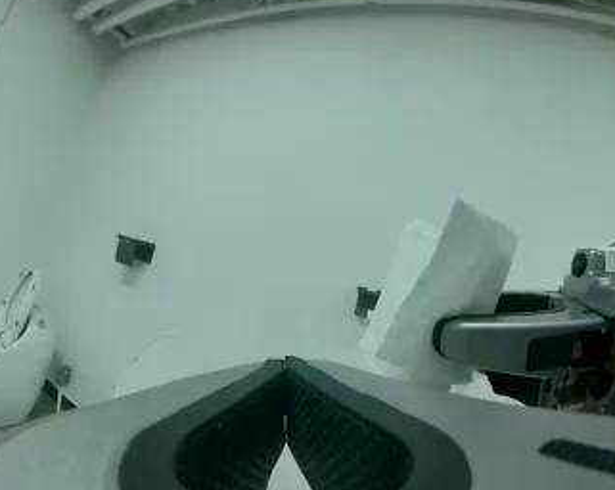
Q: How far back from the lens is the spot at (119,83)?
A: About 1.74m.
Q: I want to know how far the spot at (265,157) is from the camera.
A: About 1.25m.
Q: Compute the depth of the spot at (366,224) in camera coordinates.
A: About 1.08m.
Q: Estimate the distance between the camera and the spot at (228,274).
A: About 1.17m.
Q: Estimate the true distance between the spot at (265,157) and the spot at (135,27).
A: About 1.91m.
